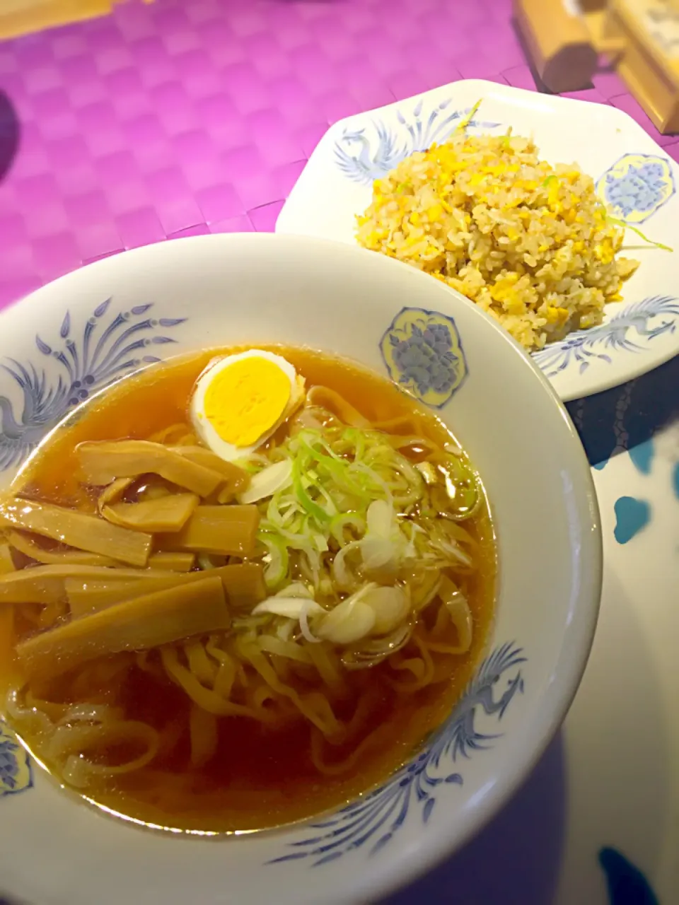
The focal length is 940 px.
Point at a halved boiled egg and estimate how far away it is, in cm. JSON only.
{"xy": [243, 401], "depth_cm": 37.3}
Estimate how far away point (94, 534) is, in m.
0.321
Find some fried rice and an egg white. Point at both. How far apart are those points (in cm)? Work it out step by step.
Fried rice: pixel (503, 233), depth ≈ 41.1 cm
Egg white: pixel (206, 384), depth ≈ 37.4 cm
Gap in the image plane ≈ 14.2 cm
Depth gap = 41.1 - 37.4 = 3.7 cm
Total distance = √(gap in the image plane² + depth gap²) = √(14.2² + 3.7²) = 14.7 cm
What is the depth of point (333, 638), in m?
0.316
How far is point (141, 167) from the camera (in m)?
0.481
